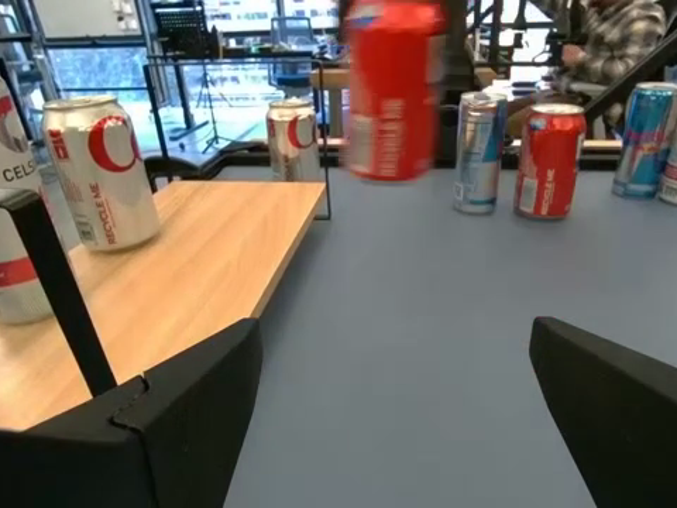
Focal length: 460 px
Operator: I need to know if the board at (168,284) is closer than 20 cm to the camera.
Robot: no
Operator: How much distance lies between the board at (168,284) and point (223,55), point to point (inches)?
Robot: 149.7 in or so.
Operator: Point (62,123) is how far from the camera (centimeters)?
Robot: Approximately 34.2 cm.
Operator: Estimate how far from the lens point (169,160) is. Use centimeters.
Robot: The camera is 66.5 cm from point (169,160).
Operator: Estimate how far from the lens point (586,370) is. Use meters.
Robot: 0.083 m, roughly.
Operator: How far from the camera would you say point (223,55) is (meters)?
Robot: Its depth is about 3.700 m.
